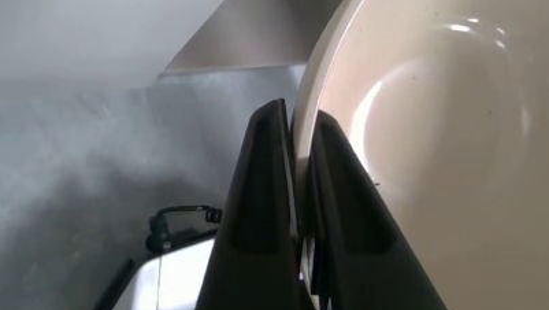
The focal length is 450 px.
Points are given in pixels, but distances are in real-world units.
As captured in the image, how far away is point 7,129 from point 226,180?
0.412 meters

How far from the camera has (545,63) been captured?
168 mm

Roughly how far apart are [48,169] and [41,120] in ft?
0.279

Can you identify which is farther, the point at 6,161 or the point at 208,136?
the point at 208,136

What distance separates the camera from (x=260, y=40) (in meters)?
0.854

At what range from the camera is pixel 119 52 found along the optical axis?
0.568 metres

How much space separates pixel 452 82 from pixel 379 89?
0.100 ft

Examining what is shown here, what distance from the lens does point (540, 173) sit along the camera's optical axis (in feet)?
0.566

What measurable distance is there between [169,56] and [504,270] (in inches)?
21.72

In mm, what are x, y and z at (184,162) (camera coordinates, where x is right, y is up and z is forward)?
(-180, -15, 880)

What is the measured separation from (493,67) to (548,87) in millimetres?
22

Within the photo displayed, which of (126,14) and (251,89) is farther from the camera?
(251,89)

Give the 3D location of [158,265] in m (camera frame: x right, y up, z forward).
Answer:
(-0.152, -0.143, 0.579)

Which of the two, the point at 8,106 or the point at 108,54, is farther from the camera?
the point at 8,106

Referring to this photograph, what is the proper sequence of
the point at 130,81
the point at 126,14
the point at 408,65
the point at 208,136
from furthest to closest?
the point at 208,136, the point at 130,81, the point at 126,14, the point at 408,65

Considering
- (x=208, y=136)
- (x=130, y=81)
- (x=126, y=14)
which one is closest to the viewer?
(x=126, y=14)

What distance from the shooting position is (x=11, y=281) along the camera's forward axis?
70.2cm

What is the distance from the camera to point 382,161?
168mm

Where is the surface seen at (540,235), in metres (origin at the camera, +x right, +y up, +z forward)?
(0.097, -0.029, 0.167)

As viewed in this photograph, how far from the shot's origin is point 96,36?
495 millimetres

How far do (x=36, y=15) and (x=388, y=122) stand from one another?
0.384 meters

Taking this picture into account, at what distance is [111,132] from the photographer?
0.807 m

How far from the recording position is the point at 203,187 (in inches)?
35.39
